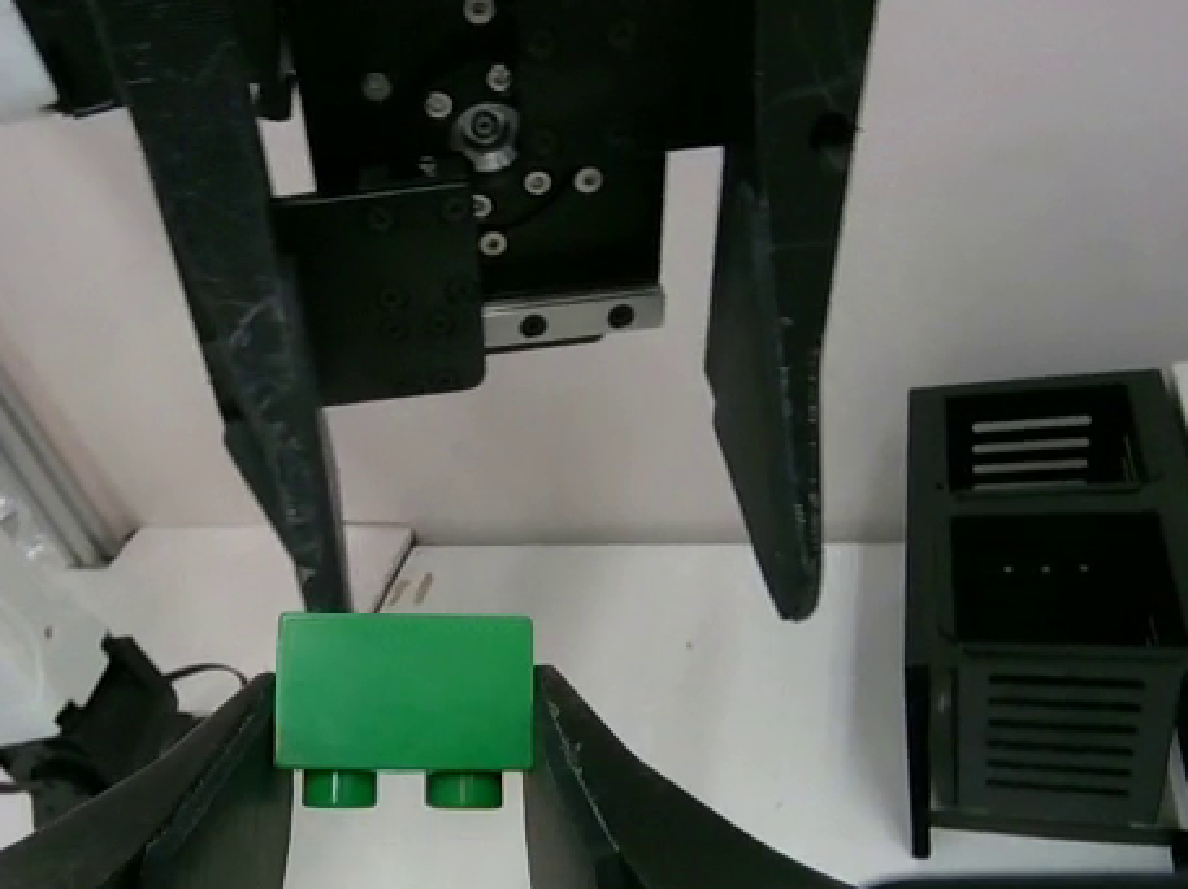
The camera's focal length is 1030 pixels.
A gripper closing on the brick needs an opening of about 1.9 centimetres.
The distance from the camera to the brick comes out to 12.6 centimetres.
